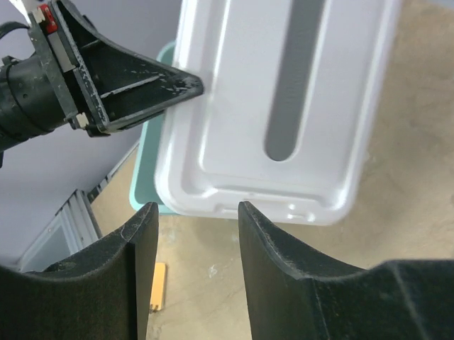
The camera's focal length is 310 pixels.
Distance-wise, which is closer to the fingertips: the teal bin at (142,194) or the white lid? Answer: white lid
